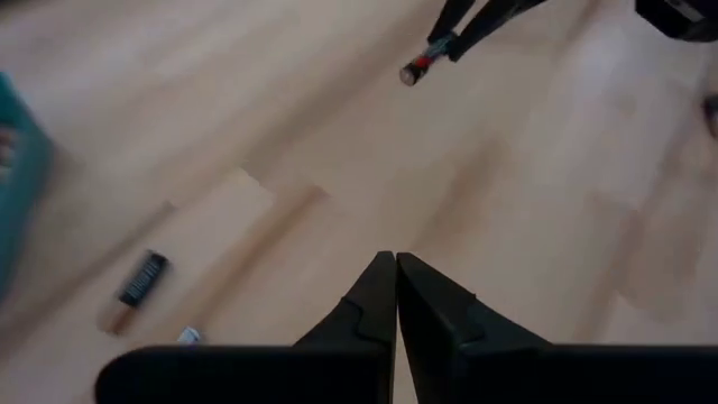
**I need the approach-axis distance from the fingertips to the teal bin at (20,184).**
4.2 inches.

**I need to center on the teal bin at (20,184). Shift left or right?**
Left.

